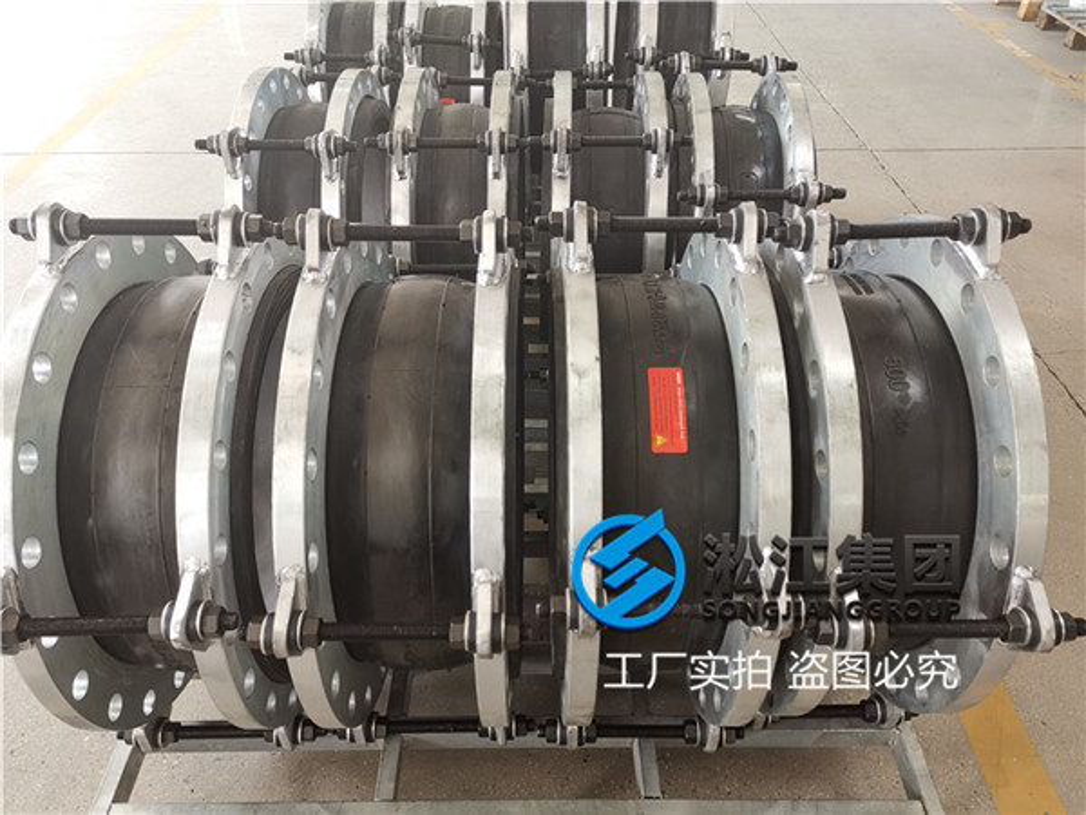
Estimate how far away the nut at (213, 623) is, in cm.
85.9
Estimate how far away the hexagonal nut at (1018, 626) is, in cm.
90.3
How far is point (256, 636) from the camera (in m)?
0.874
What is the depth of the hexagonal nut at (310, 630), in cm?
88.2
